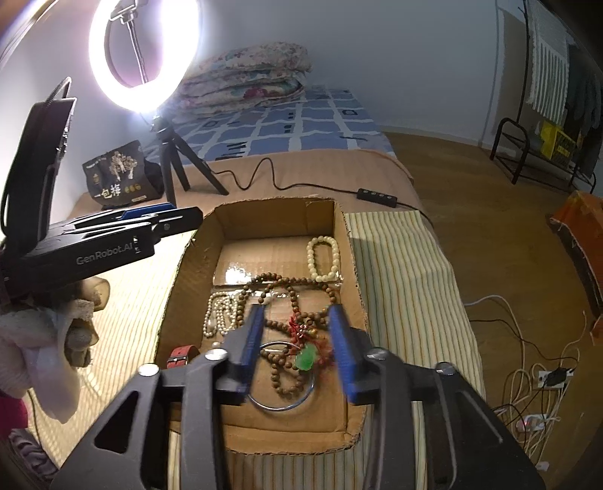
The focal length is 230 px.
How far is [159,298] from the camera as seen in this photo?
27.2 centimetres

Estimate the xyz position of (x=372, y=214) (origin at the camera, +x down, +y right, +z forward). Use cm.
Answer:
(-5.5, 11.6, 33.9)

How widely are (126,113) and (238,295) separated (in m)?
1.028

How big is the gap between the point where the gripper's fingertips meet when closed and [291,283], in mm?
136

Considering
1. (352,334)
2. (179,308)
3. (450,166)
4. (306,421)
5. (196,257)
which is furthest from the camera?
(450,166)

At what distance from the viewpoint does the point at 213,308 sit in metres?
0.255

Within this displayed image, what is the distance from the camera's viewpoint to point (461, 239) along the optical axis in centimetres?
73.2

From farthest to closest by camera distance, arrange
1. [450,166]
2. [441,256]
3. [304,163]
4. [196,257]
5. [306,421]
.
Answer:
[450,166], [304,163], [441,256], [196,257], [306,421]

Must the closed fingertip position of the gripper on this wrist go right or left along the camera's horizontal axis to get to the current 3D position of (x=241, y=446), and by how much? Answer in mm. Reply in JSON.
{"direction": "left", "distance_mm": 40}

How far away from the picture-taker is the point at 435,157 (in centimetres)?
116.8

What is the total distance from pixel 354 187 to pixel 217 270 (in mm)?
275

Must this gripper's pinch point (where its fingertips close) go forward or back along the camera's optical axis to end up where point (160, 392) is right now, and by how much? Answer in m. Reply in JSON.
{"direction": "back", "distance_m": 0.071}

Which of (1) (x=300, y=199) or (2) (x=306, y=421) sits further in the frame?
(1) (x=300, y=199)

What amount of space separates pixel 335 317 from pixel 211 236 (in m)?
0.228

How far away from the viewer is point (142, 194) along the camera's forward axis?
0.435 m

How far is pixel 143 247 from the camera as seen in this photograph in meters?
0.102

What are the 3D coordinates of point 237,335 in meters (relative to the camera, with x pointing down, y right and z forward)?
(0.036, -0.025, 0.092)

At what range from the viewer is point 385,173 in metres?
0.431

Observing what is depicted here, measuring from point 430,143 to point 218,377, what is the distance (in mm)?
1770

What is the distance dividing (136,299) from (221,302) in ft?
0.484

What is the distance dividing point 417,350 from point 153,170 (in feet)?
1.864

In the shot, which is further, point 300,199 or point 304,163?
point 304,163

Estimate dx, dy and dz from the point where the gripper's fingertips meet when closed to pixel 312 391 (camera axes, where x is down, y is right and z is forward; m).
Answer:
(0.093, 0.014, 0.056)

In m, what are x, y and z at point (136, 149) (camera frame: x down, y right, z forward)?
(-0.211, -0.338, 0.369)

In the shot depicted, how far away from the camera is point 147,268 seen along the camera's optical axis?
31.1 cm

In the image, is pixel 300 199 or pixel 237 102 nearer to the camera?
pixel 300 199

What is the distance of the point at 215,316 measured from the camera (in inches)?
9.61
